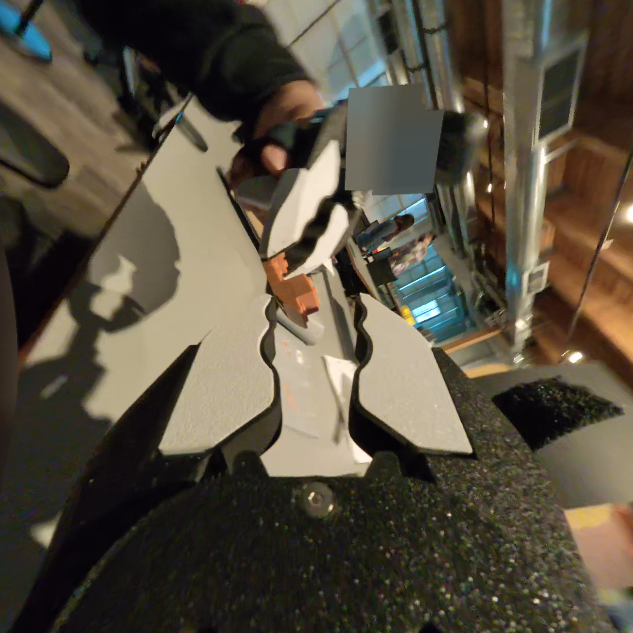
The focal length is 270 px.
distance camera to pixel [57, 366] (feet) ... 0.6
point-to-point distance pixel [58, 208]–pixel [527, 15] (feet) ... 10.4
distance camera to pixel [612, 100] (feet) ... 8.2
pixel [538, 210] depth from viewpoint (feet) ... 10.4
more distant of pixel [527, 15] / pixel [625, 611] ... pixel [625, 611]
measured depth of pixel [58, 208] (feet) ... 3.4
dist pixel [57, 366] to pixel [538, 210] (feet) ... 14.2
